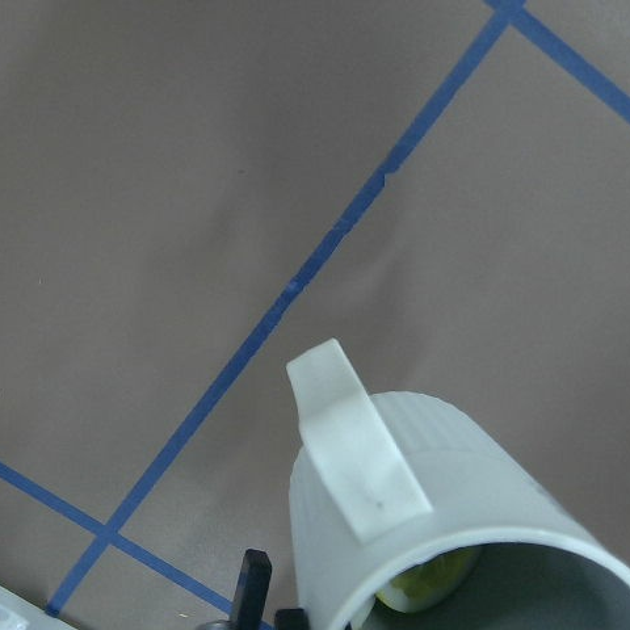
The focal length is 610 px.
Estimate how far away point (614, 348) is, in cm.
36.3
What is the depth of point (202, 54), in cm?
32.2
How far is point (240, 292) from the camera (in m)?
0.358
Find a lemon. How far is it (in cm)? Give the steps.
Location: (428, 583)
Endpoints: (385, 605), (475, 559)
Span in pixels = sqrt((475 - 385)**2 + (605 - 559)**2) = 101 px
True span ~ 3.5 cm
Depth = focal length * true span / span in pixels = 610 * 3.5 / 101 = 21.1 cm
